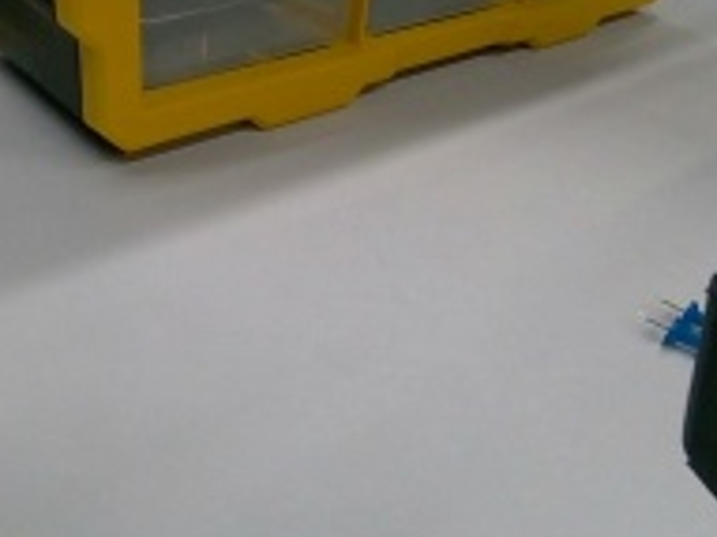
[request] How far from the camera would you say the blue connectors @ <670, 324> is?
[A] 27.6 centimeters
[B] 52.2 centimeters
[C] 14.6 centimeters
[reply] [A]
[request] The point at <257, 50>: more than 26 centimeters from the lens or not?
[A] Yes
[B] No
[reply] [A]
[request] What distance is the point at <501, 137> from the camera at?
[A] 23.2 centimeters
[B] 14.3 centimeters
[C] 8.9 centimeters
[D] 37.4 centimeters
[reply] [D]
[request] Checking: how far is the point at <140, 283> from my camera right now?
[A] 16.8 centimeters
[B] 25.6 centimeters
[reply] [B]
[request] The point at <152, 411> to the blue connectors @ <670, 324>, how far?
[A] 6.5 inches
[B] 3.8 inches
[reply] [A]
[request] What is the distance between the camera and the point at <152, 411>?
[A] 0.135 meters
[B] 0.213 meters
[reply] [B]
